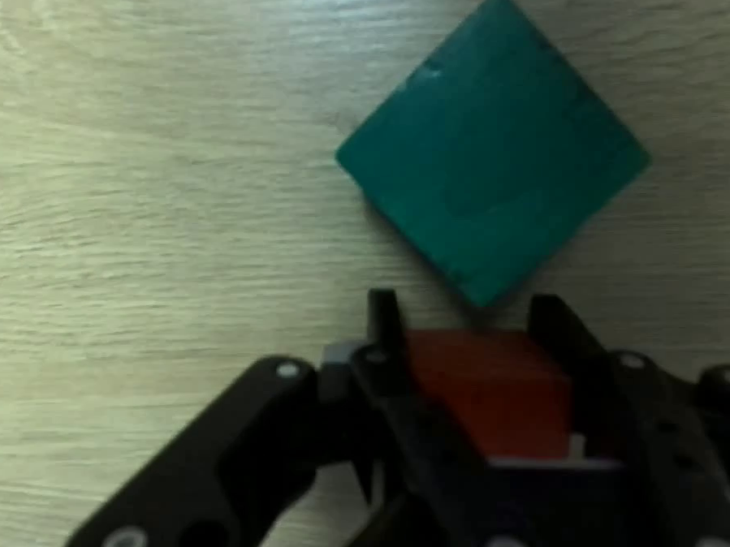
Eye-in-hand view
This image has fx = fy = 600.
How far is the orange block @ (x=490, y=392) located from the spot at (x=26, y=243) in inches? No need to be exact. Number only. Answer: 6
How far away from the viewer does the spot at (x=645, y=32) sit in inches? No need to be exact. Number only. Answer: 7
The orange block @ (x=490, y=392) is how far from the camera in inches? No need to be exact. Number only. Answer: 5
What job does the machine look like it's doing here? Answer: Handling a red block
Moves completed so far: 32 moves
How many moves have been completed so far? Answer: 32 moves
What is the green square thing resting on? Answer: A light wood-grain surface
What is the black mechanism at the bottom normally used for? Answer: Gripping objects
